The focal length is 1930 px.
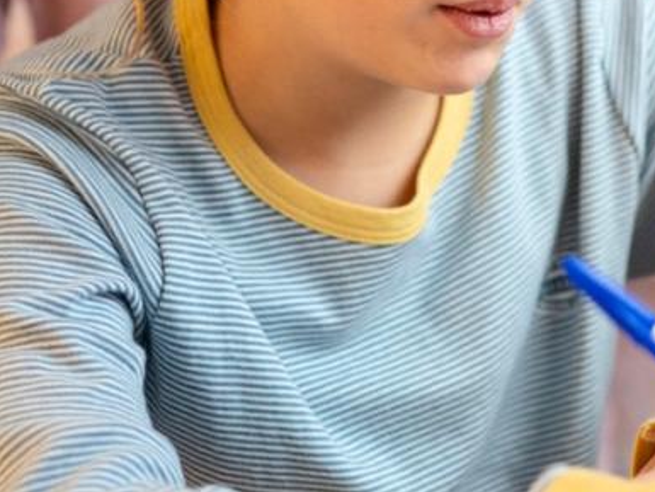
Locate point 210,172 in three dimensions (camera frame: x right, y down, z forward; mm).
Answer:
(-47, -29, 777)

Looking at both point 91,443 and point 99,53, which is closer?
point 91,443

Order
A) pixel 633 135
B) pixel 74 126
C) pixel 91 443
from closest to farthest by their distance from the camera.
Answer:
pixel 91 443
pixel 74 126
pixel 633 135

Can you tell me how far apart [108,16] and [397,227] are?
15cm

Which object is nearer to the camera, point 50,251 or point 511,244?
point 50,251

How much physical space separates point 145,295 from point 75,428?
0.13 meters

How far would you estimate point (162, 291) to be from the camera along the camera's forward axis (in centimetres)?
75

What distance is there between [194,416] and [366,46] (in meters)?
0.17

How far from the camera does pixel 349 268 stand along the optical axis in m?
0.81

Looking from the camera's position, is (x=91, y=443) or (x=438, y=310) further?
(x=438, y=310)

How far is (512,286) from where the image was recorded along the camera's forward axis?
0.87 meters

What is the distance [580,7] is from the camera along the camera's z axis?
2.92ft

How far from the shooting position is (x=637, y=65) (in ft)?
2.92

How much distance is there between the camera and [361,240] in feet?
2.64

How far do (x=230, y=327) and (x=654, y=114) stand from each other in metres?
0.25

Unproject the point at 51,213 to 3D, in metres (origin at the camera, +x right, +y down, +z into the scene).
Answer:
(-0.10, -0.01, 0.71)

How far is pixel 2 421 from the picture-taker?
630 millimetres

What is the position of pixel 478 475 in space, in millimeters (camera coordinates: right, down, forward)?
(70, 107, 895)

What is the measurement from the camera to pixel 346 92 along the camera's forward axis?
31.3 inches

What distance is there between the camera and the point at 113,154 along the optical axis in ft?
2.46

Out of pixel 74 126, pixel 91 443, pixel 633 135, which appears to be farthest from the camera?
pixel 633 135

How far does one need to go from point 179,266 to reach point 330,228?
0.07 m
